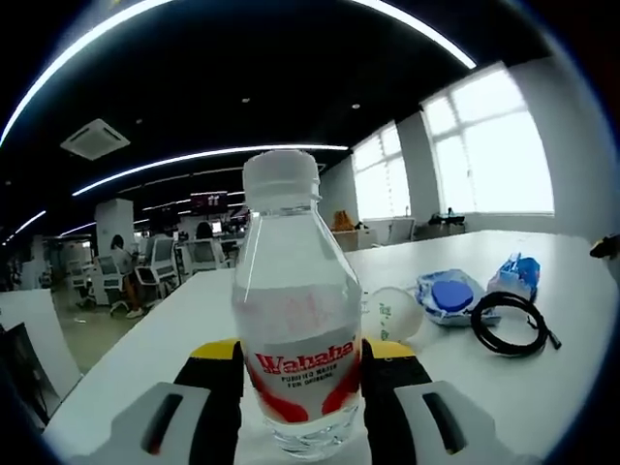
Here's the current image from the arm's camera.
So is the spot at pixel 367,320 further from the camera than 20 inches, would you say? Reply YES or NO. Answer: NO
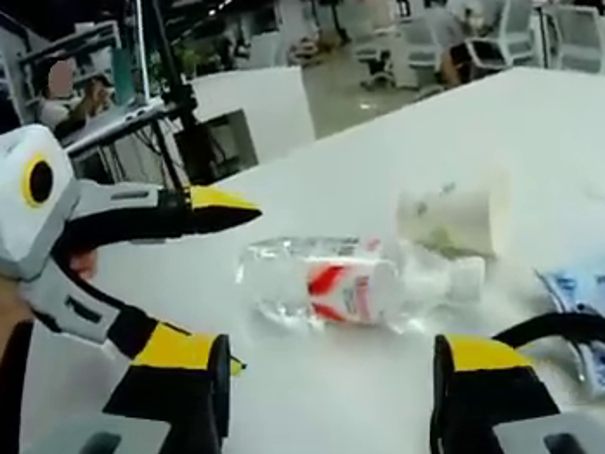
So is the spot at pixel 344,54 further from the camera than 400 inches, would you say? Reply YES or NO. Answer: NO
